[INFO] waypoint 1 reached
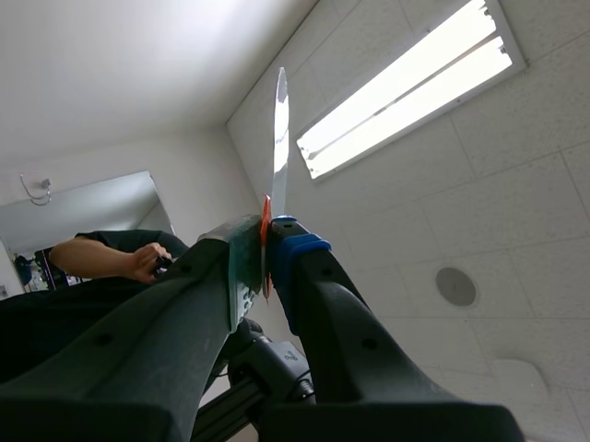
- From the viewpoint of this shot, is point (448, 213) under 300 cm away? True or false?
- true
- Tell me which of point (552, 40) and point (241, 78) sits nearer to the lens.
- point (552, 40)
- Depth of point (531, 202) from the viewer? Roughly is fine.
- approx. 115 cm
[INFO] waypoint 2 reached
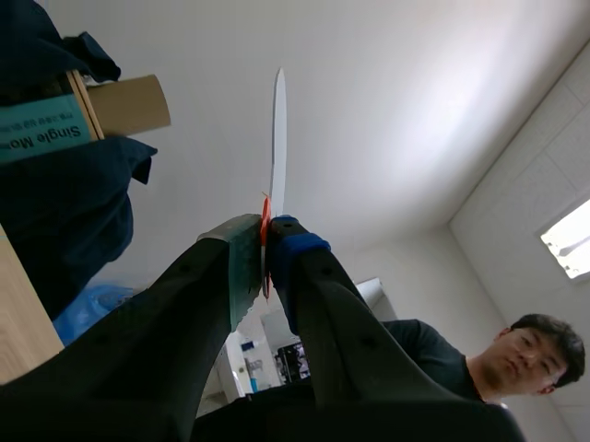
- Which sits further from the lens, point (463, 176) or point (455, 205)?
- point (455, 205)
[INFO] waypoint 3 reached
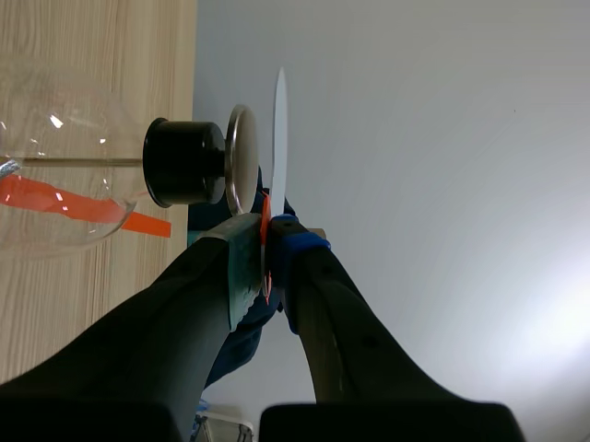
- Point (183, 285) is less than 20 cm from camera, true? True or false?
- true
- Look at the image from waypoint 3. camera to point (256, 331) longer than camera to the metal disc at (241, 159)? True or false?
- true
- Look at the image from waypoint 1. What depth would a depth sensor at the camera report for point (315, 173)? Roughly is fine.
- approx. 200 cm
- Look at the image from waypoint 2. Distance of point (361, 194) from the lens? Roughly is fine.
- approx. 186 cm
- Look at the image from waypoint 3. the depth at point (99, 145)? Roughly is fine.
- approx. 30 cm
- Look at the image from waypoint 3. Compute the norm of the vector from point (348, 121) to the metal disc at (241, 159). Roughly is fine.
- approx. 87 cm
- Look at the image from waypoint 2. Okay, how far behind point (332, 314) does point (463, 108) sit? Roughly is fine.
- approx. 140 cm
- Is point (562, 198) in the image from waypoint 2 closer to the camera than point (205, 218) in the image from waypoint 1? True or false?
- true
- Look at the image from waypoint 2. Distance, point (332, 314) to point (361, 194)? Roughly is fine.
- approx. 182 cm
